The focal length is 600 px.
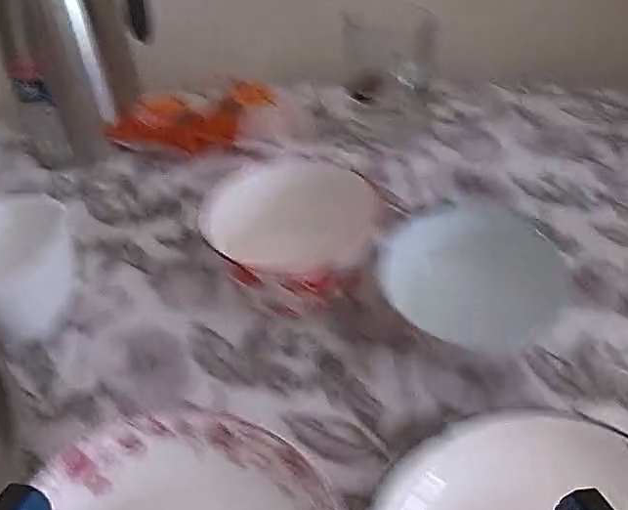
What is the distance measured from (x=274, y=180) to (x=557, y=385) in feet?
0.77

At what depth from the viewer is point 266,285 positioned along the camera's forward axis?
36.0 centimetres

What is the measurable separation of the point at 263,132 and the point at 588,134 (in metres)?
0.32

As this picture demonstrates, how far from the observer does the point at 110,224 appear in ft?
1.60

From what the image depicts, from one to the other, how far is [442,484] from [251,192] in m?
0.24

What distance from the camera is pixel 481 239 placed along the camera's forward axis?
1.250ft

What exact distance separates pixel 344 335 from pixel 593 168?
294 millimetres

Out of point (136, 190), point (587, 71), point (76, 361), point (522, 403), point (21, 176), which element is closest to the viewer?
point (522, 403)

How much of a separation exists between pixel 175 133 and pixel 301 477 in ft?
1.16

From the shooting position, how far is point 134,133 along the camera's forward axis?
537mm

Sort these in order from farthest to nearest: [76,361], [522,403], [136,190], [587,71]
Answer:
[587,71], [136,190], [76,361], [522,403]

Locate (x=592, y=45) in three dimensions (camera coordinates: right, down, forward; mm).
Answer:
(318, -247, 610)

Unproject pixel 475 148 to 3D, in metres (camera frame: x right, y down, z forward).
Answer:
(0.146, -0.099, 0.529)

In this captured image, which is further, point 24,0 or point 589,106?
point 589,106

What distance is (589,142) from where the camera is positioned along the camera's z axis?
53.3cm

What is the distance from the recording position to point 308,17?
0.62 metres

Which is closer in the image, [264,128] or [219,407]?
[219,407]

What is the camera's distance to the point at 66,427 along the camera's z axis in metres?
0.34

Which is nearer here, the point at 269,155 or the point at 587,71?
the point at 269,155

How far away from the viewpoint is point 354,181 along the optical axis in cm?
40.5

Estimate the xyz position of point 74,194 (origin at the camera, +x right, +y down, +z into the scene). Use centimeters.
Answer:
(-22.1, -5.9, 52.6)

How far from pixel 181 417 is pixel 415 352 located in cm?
14.8

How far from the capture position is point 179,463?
31.0cm
